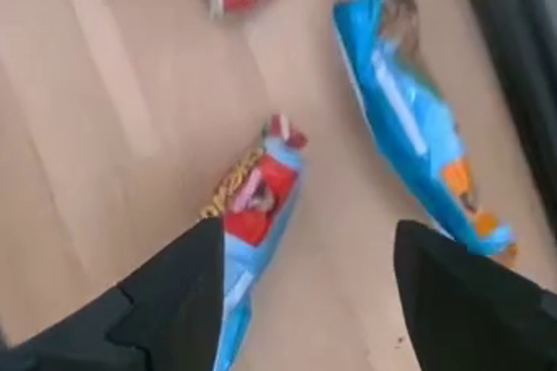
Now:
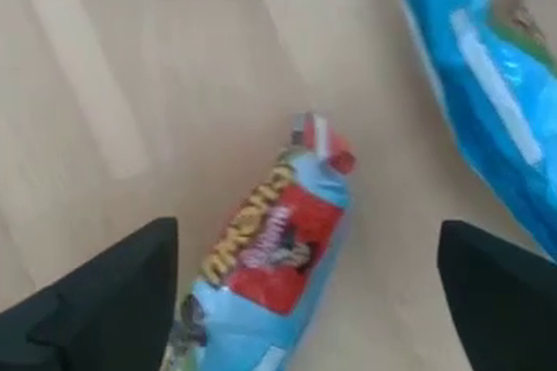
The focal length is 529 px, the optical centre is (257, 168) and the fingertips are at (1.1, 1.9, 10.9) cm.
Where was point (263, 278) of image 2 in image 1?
[243, 219]
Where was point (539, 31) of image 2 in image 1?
[427, 67]
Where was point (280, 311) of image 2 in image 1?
[252, 243]
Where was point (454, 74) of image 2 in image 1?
[373, 94]
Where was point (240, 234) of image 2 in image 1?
[228, 190]
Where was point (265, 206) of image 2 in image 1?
[245, 171]
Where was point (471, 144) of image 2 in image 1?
[382, 140]
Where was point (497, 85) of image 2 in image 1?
[399, 103]
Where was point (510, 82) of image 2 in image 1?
[407, 101]
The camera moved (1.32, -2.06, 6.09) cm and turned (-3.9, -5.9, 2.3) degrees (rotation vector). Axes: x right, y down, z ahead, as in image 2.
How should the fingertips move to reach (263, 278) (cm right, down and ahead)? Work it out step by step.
In image 1: (243, 219)
Lens distortion: small
Corrected for the turn = (243, 219) rotated by (3.9, 5.9, -2.3) degrees = (299, 182)
Shift in y = 182 - 278 = -96 px
Pixels from centre = 182 - 168 = 14 px
Depth = (focal length · move down - pixels from centre · move ahead) / shift = (529 · (-2.06) - 14 · 6.09) / (-96) = (-1089.74 - 85.26) / (-96) = -1175 / (-96) = 12.2 cm
Right of the camera = (x - centre x) · depth / focal length = (263 - 257) · 12.2 / 529 = 0.1 cm
Down from the camera = (y - centre y) · depth / focal length = (278 - 168) · 12.2 / 529 = 2.5 cm
Offset = (right, down, depth) - fingertips = (0.1, 2.5, 12.2) - (1.1, 1.9, 10.9) = (-1.0, 0.6, 1.3) cm
Would the fingertips close on that exact spot? maybe
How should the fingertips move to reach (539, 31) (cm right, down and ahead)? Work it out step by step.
In image 1: (427, 67)
Lens distortion: small
Corrected for the turn = (427, 67) rotated by (3.9, 5.9, -2.3) degrees = (488, 16)
Shift in x = 488 - 539 = -51 px
Pixels from centre = 488 - 257 = 231 px
Depth = (focal length · move right - pixels from centre · move ahead) / shift = (529 · 1.32 - 231 · 6.09) / (-51) = (698.28 - 1406.79) / (-51) = -708.51 / (-51) = 13.9 cm
Right of the camera = (x - centre x) · depth / focal length = (539 - 257) · 13.9 / 529 = 7.4 cm
Down from the camera = (y - centre y) · depth / focal length = (31 - 168) · 13.9 / 529 = -3.6 cm
Offset = (right, down, depth) - fingertips = (7.4, -3.6, 13.9) - (1.1, 1.9, 10.9) = (6.3, -5.5, 3.0) cm
Would the fingertips close on that exact spot? no
